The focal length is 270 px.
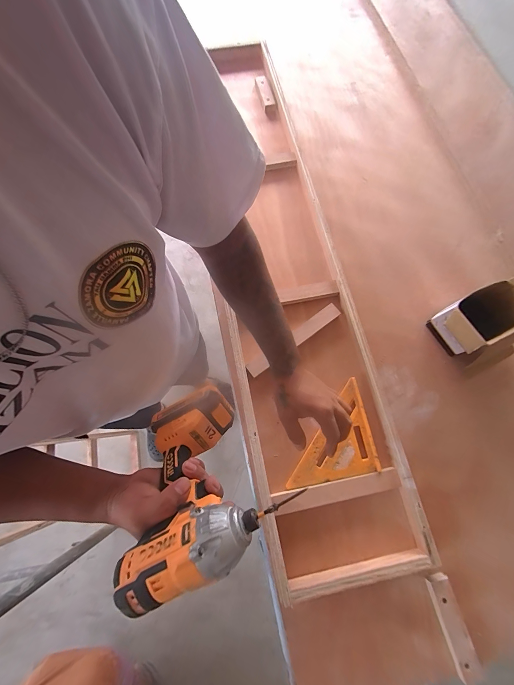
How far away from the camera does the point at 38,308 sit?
0.189 m

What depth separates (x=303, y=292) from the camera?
2.010 feet

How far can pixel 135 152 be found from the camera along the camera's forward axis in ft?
0.578

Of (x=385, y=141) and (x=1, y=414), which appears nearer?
(x=1, y=414)

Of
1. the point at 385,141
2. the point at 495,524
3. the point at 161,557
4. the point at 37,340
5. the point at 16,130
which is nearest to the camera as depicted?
the point at 16,130

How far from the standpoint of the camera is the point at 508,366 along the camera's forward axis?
0.585 m

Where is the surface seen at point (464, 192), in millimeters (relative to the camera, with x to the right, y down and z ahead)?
(556, -401, 724)

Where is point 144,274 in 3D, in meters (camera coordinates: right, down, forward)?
(-0.103, -0.062, 0.248)

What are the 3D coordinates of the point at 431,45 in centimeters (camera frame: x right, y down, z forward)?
(57.2, -97.6, 88.8)

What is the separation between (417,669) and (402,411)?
0.413m

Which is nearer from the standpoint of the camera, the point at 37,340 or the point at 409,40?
the point at 37,340

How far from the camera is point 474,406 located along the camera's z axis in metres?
0.571

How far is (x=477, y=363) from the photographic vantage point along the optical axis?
0.575m

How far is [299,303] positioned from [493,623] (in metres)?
0.657

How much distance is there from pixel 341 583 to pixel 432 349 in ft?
1.585

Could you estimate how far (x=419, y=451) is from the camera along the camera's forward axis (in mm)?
554

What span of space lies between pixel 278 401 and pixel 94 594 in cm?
151.9

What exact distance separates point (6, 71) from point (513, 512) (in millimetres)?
844

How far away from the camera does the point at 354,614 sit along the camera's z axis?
1.527ft

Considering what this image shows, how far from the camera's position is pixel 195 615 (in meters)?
1.168

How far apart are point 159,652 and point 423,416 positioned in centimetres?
147.6

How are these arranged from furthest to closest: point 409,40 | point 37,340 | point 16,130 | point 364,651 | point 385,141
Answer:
point 409,40, point 385,141, point 364,651, point 37,340, point 16,130
